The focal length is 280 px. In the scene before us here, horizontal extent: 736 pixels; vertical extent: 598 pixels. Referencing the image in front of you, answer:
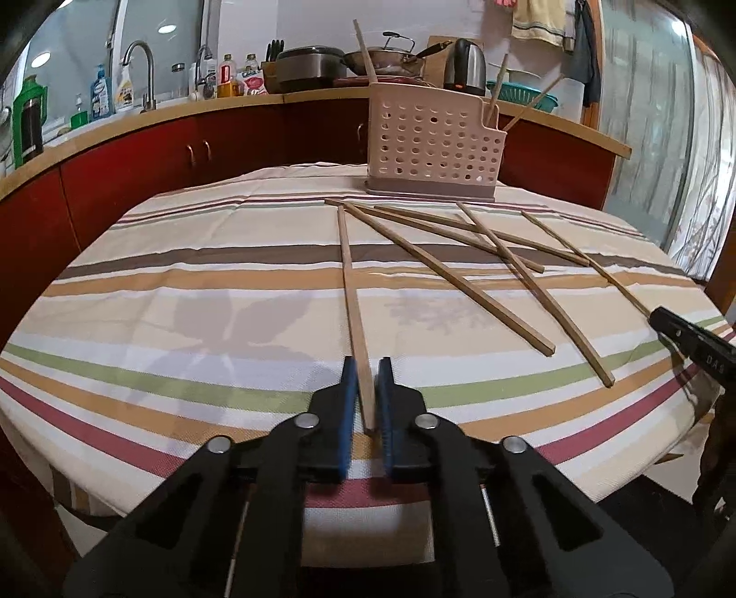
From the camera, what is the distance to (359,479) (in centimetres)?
9.1

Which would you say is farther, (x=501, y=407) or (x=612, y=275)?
(x=612, y=275)

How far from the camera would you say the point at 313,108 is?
796 millimetres

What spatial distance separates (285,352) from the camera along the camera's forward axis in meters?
0.140

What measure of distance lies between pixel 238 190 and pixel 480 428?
411 mm

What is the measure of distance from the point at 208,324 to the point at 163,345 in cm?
3.3

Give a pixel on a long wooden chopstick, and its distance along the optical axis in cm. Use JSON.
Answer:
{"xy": [350, 284], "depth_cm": 18.6}

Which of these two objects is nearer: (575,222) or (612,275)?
(612,275)

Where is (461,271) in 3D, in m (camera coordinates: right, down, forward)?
(0.070, -0.019, 0.208)

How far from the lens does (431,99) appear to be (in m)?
0.267

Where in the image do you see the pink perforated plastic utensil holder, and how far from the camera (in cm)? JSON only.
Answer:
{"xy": [433, 142], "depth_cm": 30.6}

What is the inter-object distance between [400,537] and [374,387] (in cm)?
6.8

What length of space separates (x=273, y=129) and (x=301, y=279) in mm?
911

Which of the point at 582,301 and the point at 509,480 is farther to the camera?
the point at 582,301

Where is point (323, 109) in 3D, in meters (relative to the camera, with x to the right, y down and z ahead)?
(-0.149, -0.622, 0.784)

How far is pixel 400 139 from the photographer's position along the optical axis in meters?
0.305

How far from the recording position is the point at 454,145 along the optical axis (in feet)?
1.004

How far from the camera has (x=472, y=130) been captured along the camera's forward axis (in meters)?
0.293

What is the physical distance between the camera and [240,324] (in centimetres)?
15.4
